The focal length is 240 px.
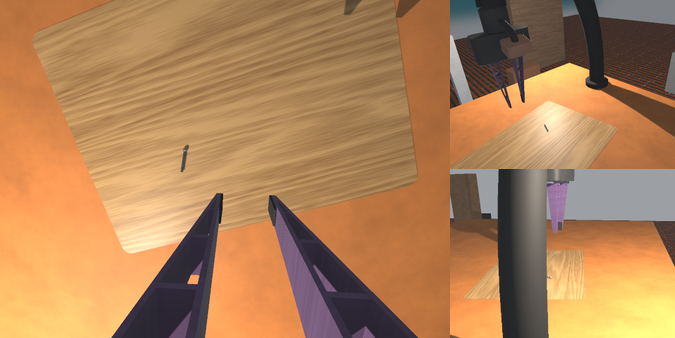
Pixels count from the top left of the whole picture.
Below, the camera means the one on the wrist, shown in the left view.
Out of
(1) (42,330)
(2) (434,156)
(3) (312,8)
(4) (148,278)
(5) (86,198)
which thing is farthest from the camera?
(1) (42,330)

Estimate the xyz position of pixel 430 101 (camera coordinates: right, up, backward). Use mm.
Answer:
(207, 67, -236)

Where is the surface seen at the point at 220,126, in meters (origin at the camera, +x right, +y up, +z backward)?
(-0.004, 0.046, -0.257)

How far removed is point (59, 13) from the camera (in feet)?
0.795

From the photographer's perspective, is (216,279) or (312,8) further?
(216,279)

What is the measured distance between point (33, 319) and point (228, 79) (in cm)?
43.2

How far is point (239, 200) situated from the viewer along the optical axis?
27.5 cm

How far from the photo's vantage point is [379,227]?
27.1 cm

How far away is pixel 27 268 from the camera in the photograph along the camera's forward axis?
32.2cm

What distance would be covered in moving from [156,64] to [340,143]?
21.2cm

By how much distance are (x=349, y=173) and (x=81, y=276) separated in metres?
0.364

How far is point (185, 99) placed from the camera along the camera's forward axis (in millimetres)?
253

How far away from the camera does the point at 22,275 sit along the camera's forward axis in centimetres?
32.5

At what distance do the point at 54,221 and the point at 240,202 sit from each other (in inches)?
9.43

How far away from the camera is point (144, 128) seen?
0.865 feet

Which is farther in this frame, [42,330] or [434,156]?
[42,330]

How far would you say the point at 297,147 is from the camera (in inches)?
10.07

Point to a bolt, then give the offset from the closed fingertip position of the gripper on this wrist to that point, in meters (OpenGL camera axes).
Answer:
[183,159], offset (-0.061, 0.032, -0.105)
